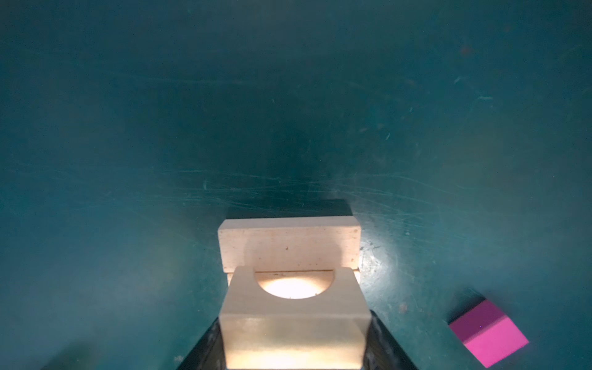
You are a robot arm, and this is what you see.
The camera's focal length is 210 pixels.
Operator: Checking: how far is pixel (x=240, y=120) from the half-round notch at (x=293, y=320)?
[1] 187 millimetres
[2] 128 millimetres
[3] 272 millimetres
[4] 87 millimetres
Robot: 4
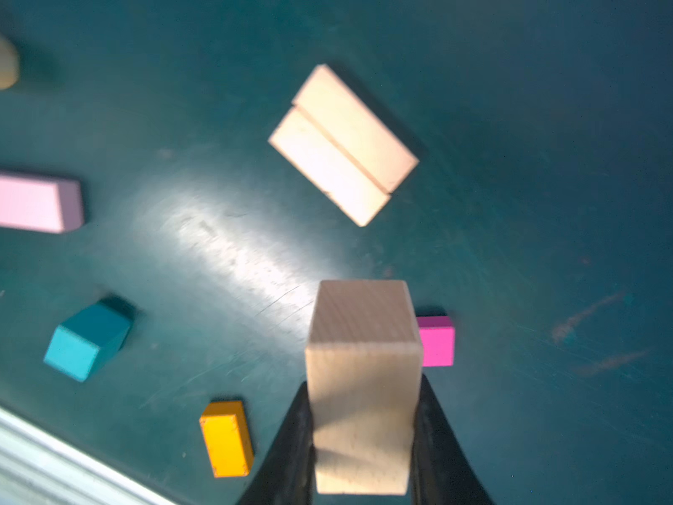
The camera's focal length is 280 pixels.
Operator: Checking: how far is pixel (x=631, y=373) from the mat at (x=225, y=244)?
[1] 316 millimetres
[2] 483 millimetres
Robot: 1
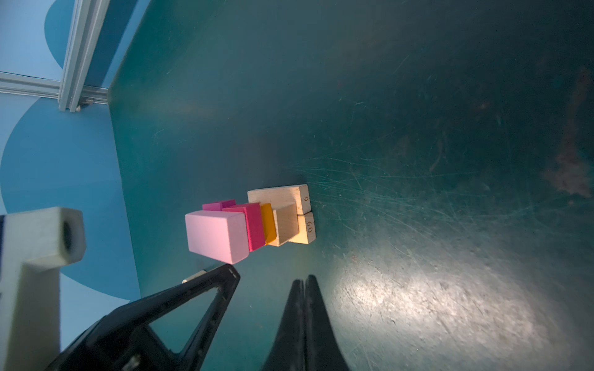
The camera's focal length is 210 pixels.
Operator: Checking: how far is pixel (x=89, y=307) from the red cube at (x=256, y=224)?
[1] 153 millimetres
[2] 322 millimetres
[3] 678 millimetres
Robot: 3
